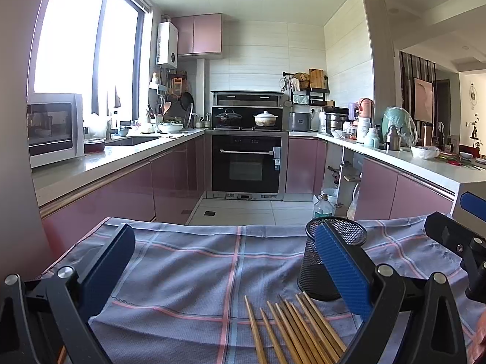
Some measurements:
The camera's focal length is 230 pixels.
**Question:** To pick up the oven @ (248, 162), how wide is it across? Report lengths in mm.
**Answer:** 878 millimeters.

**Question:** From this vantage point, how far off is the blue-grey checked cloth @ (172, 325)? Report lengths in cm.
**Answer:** 21 centimeters.

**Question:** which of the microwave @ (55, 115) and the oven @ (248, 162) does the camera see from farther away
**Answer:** The oven.

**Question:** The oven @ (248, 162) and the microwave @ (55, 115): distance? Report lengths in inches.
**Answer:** 81 inches.

